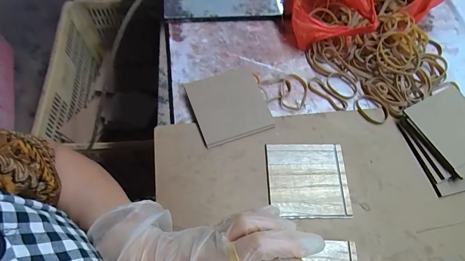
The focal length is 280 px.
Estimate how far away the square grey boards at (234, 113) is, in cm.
41.8
